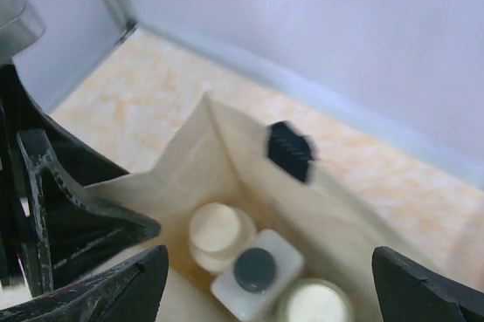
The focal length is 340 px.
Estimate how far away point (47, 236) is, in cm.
17.3
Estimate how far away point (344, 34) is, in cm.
44.1
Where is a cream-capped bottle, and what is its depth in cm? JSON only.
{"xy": [217, 229], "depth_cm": 30.5}
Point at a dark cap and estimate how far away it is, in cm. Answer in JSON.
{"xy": [253, 271], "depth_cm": 26.7}
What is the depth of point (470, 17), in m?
0.337
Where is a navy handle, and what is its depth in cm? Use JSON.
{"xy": [288, 151], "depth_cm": 21.8}
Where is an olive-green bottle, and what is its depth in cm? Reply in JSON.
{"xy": [315, 315], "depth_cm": 27.7}
